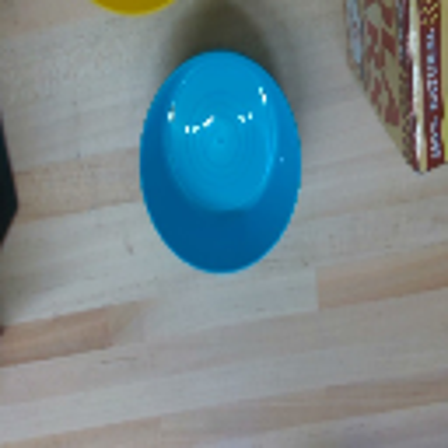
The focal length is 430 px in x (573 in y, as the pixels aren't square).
The patterned box at 397,50 lands on which side, right or left, if the image is flipped side-to-side?
A: right B: left
B
Suppose a toy car drives from the patterned box at 397,50 straight to the photo's right side. Does it have to cross the middle of the photo?
A: yes B: no
B
